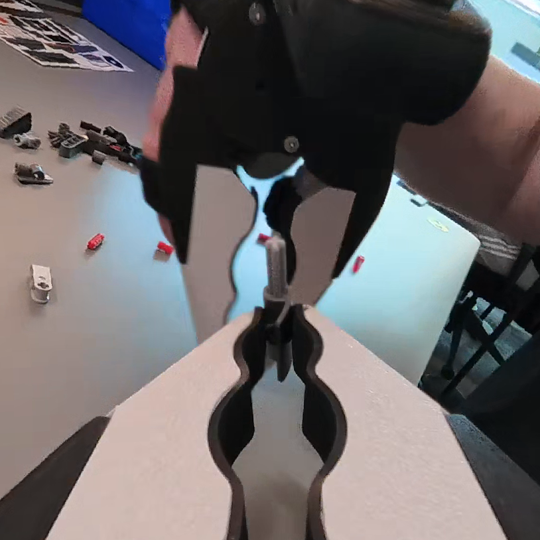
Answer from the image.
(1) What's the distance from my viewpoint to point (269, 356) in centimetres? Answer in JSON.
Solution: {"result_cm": 14.0}
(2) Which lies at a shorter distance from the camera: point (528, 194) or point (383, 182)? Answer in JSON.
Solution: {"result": "point (383, 182)"}
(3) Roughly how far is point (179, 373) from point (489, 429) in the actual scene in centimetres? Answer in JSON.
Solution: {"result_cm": 22.5}
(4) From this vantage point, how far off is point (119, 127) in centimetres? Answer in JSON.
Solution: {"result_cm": 49.5}
